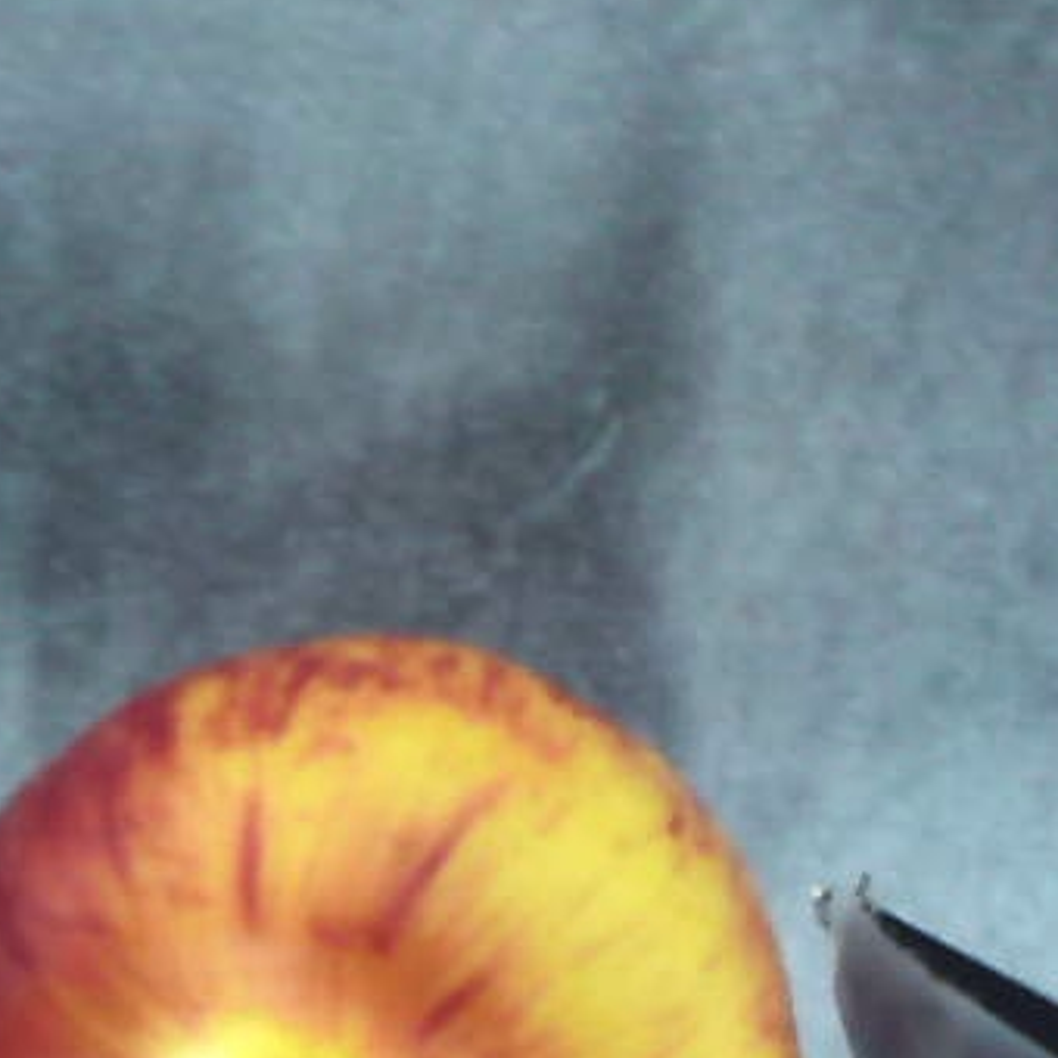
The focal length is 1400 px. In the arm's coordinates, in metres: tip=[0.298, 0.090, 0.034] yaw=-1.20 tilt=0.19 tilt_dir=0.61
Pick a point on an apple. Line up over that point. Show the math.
Apple: at (343, 1015)
Where the gripper would land: (372, 938)
Gap right in the picture ≈ -0.001 m
Gap up in the picture ≈ 0.009 m (measured parallel to the ground, though from here the point appears below the landing spot)
Picture right, in the arm's axes = (cos(yaw), sin(yaw)) = (cos(-1.20), sin(-1.20)) = (0.362, -0.932)
Picture up, in the arm's axes = (-sin(yaw), cos(yaw)) = (0.932, 0.362)
Move = gap right · picture right + gap up · picture up = -0.001 · (0.362, -0.932) + 0.009 · (0.932, 0.362) = (0.008, 0.004) m
Target = tip + move = (0.298, 0.090) + (0.008, 0.004) = (0.306, 0.094) m
Length of the move = √(0.008² + 0.004²) = 0.009 m
Lined up to begin with (within 0.02 m)? 0.009 < 0.02, so yes
